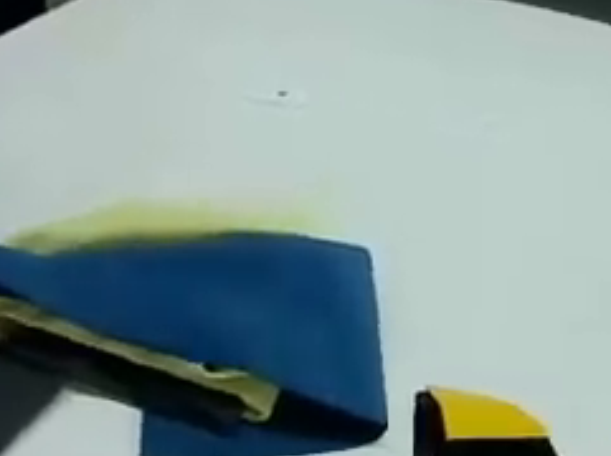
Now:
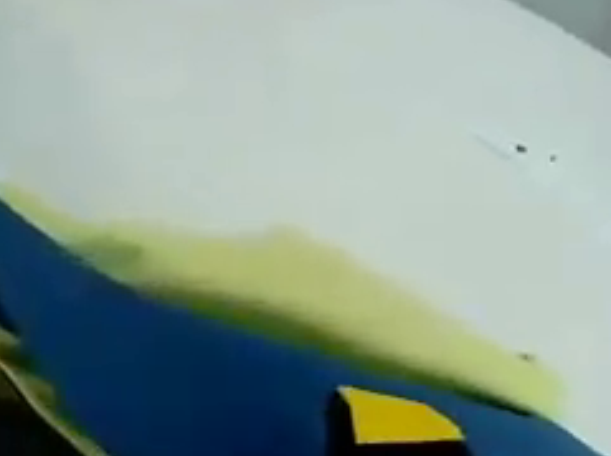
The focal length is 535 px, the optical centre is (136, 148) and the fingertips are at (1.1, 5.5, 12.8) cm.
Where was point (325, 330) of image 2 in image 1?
[163, 232]
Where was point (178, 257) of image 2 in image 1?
[69, 230]
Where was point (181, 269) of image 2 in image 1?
[75, 235]
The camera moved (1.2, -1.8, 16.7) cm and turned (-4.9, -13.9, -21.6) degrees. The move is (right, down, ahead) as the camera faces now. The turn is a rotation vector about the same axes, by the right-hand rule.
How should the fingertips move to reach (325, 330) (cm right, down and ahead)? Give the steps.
Match in image 1: (163, 232)
Lens distortion: too large to triangulate
Estimated depth ≈ 15.1 cm
Right of the camera ≈ 5.8 cm
Down from the camera ≈ 5.6 cm
From the fingertips = (right, down, depth) − fingertips = (5.8, 5.6, 15.1) − (1.1, 5.5, 12.8) = (4.7, 0.1, 2.3) cm
Is that point where the fingertips would close? no
